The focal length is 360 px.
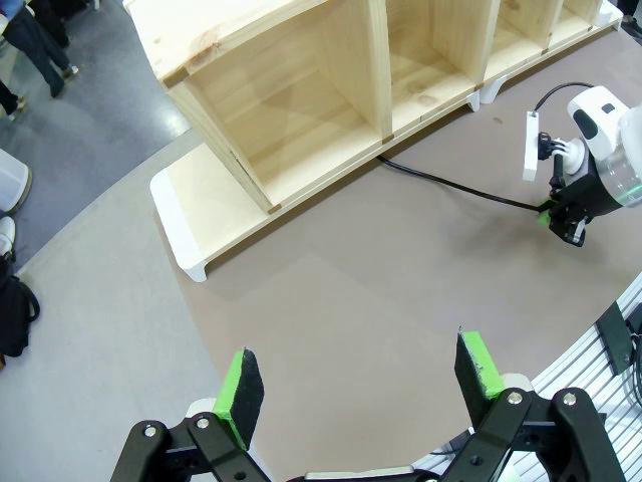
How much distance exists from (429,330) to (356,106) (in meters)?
0.34

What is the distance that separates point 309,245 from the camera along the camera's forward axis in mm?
543

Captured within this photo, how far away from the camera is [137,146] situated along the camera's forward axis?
1.62 m

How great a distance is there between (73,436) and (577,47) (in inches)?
84.77

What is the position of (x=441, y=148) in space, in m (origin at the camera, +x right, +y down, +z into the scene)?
(0.196, -0.159, 0.551)

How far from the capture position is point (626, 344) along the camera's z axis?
501mm

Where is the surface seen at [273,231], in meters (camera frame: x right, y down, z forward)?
(-0.074, -0.023, 0.560)

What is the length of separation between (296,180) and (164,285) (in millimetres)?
995

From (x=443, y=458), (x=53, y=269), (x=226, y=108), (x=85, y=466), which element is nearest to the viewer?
(x=443, y=458)

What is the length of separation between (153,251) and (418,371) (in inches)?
47.00

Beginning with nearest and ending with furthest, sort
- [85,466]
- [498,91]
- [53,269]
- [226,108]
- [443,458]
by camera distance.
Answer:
1. [443,458]
2. [226,108]
3. [498,91]
4. [85,466]
5. [53,269]

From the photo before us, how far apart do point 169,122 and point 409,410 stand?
5.556ft

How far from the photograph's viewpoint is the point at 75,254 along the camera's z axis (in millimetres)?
1426

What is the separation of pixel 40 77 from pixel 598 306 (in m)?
3.63

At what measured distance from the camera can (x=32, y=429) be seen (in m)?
1.21

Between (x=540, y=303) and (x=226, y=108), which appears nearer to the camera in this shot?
(x=540, y=303)

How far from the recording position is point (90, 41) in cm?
212.2

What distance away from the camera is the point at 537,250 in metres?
0.48

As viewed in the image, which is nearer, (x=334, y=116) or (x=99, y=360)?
(x=334, y=116)

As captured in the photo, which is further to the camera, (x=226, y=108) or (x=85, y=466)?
(x=85, y=466)

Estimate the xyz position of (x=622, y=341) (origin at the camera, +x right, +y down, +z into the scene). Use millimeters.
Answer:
(577, 183, 505)

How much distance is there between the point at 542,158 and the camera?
0.33 metres

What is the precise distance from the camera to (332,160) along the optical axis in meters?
0.50
